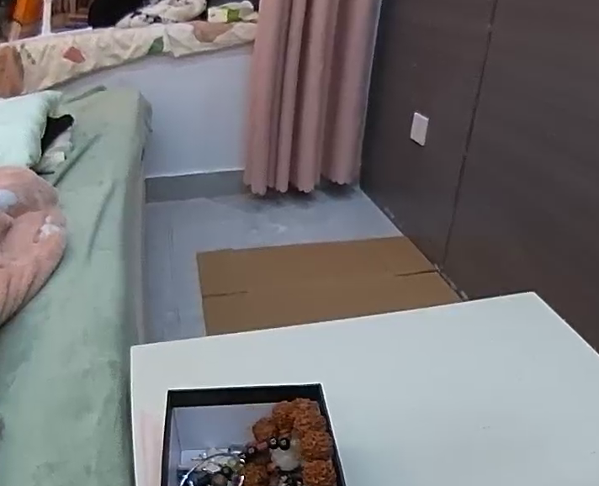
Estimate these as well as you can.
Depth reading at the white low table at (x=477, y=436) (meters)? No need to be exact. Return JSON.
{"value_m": 0.4}
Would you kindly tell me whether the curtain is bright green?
No, it's pink.
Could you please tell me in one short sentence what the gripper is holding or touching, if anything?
No gripper is visible in the photo, and nothing is seen being held.
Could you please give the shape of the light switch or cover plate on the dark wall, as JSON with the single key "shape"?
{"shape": "rectangular"}
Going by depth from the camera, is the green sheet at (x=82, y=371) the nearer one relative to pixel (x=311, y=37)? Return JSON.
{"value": true}
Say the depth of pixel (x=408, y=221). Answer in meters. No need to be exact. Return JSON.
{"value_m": 1.7}
